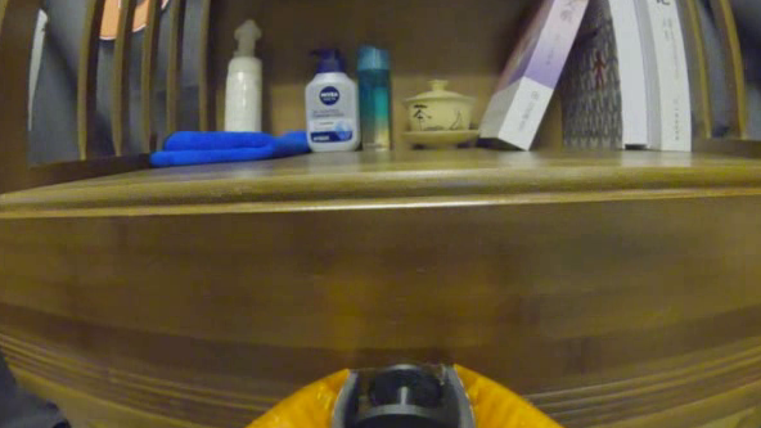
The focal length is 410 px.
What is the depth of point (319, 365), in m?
0.17
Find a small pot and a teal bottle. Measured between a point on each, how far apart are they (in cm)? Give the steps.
Small pot: pixel (438, 108), depth ≈ 40.9 cm
Teal bottle: pixel (370, 59), depth ≈ 44.9 cm
Offset in the image plane ≈ 11.0 cm
Depth offset = 44.9 - 40.9 = 4.0 cm
Straight-line distance = sqrt(offset in the image plane^2 + depth offset^2) = sqrt(11.0^2 + 4.0^2) = 11.7 cm
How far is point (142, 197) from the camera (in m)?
0.17
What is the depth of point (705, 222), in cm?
15.1
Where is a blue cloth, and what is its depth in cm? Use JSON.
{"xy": [193, 147], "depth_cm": 36.4}
